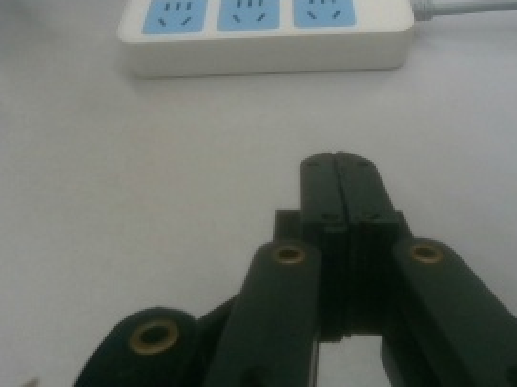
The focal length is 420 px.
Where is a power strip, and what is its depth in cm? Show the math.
Location: (266, 14)
Endpoints: (118, 26), (412, 13)
Span in pixels = √((412 − 118)² + (26 − 13)²) = 294 px
True span ≈ 16.6 cm
Distance from the camera = focal length × true span / span in pixels = 420 × 16.6 / 294 = 23.7 cm
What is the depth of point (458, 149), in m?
0.22
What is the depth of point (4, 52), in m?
0.27
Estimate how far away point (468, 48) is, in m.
0.26
